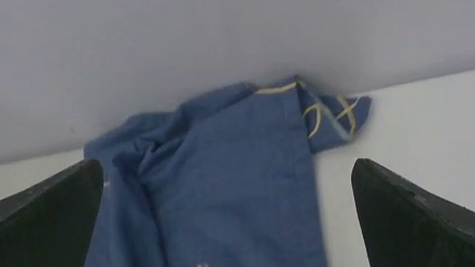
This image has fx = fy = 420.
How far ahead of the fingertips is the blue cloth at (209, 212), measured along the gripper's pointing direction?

Roughly 14.5 centimeters

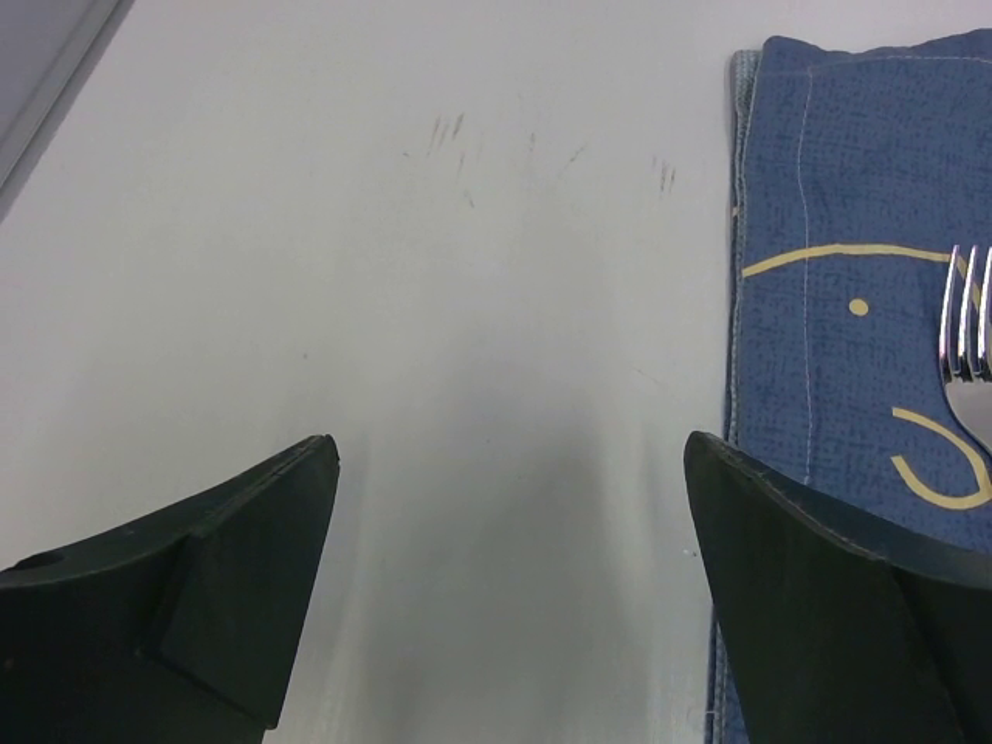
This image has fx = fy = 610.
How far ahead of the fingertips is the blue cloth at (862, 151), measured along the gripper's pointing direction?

Roughly 14.0 centimeters

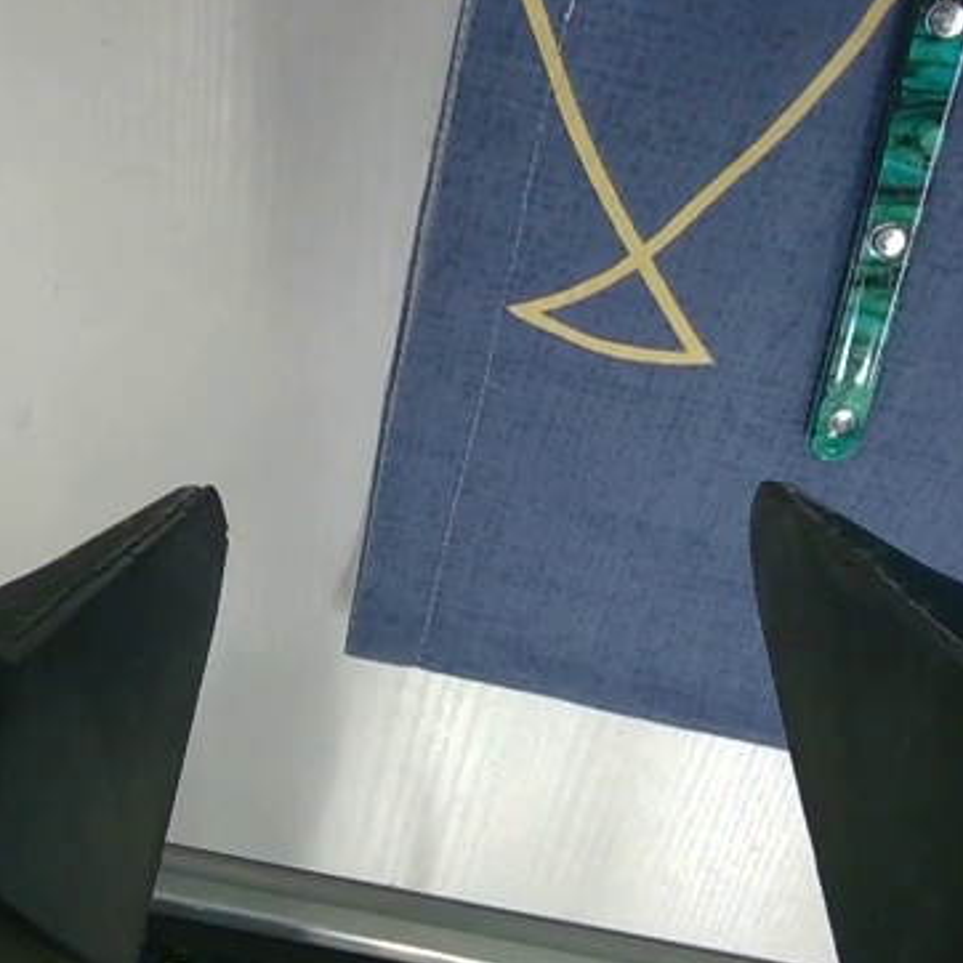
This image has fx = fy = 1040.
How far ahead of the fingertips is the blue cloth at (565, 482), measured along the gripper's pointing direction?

Roughly 6.9 centimeters

